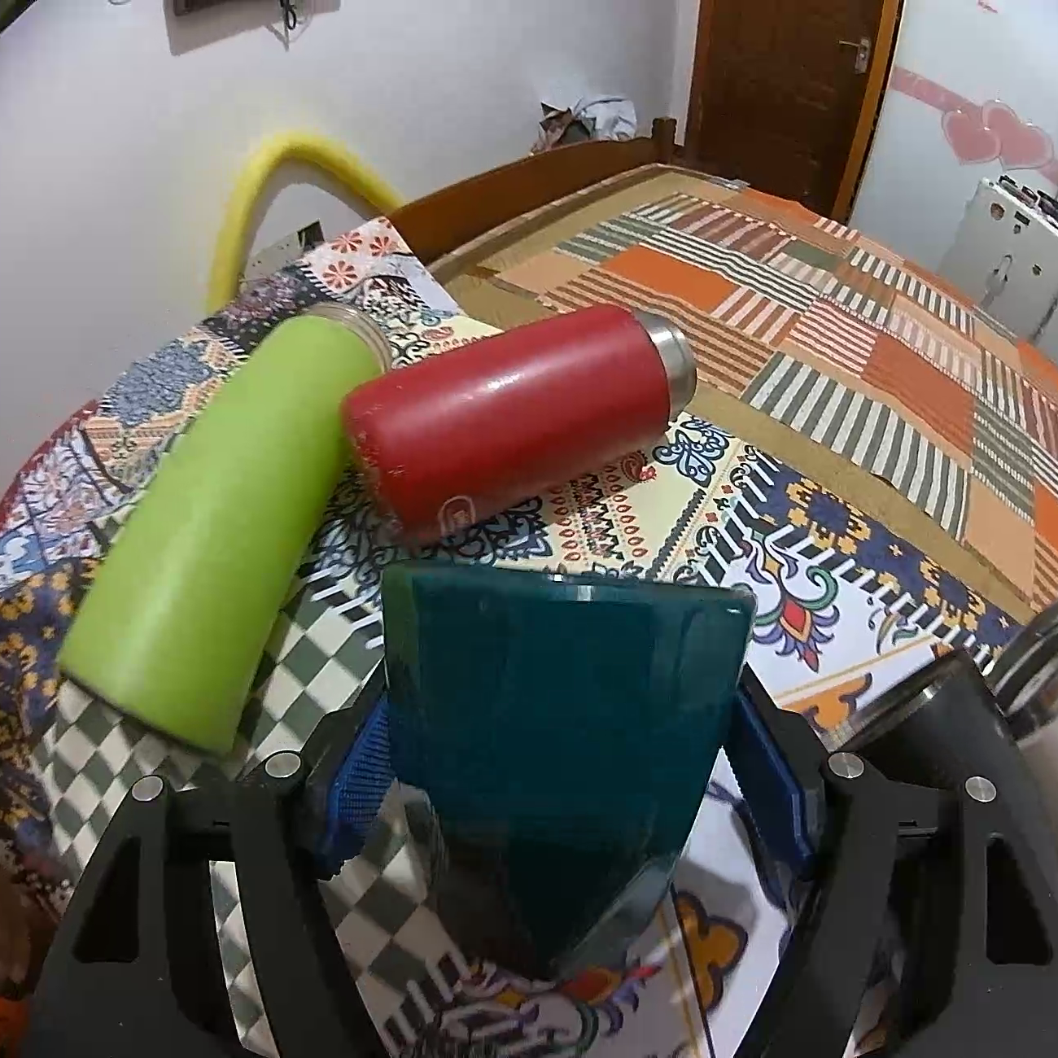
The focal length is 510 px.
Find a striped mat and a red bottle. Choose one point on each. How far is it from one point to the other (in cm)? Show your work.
Striped mat: pixel (859, 326), depth ≈ 59.8 cm
Red bottle: pixel (518, 416), depth ≈ 15.4 cm
Difference in the image plane ≈ 53.2 cm
Depth difference = 59.8 - 15.4 = 44.4 cm
Straight-line distance = √(difference in the image plane² + depth difference²) = √(53.2² + 44.4²) = 69.3 cm
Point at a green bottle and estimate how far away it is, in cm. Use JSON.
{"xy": [208, 530], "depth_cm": 12.1}
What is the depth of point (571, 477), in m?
0.178
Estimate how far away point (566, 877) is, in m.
0.095
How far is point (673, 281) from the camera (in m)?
0.626
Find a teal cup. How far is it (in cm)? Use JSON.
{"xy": [566, 717], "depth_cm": 8.6}
